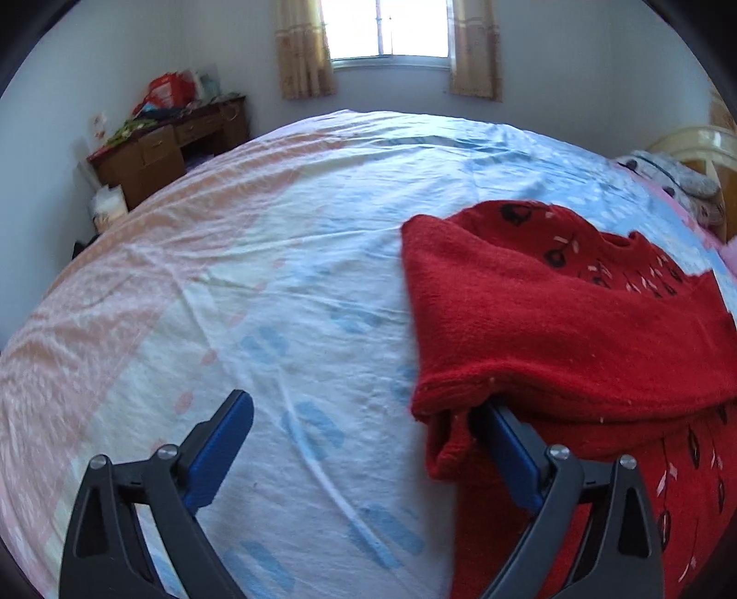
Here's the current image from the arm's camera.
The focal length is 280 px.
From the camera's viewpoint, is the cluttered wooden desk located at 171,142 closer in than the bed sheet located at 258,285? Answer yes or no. No.
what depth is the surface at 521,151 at About 0.491 metres.
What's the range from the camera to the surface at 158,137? About 0.982 metres.
